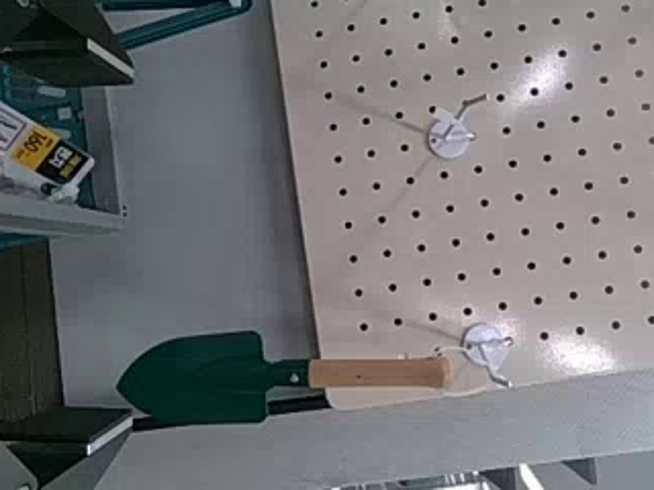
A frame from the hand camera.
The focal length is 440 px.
Measured from the camera, the point at (197, 439) is 40.9 centimeters away.
The depth at the point at (487, 286) is 35.8 centimeters.
The distance between the camera and the point at (552, 254) comes out to 35.4 centimeters.
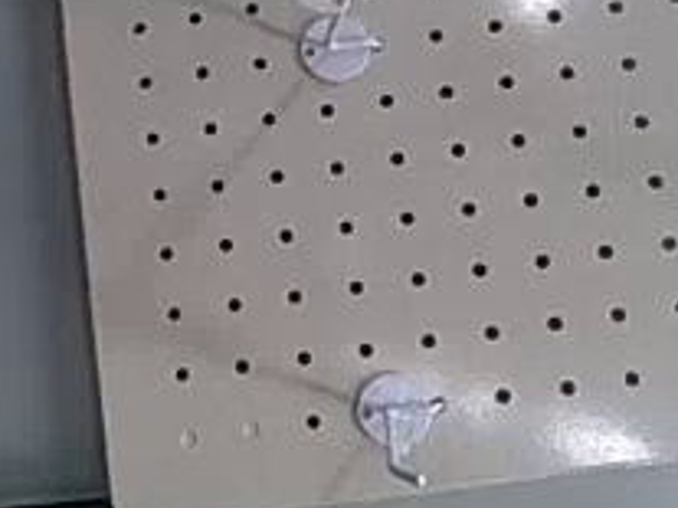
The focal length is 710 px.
Measured from the camera, the point at (581, 234) is 35.0 centimeters away.
The depth at the point at (640, 158) is 35.5 centimeters.
The distance between the camera and the point at (666, 457) comes out to 34.5 centimeters.
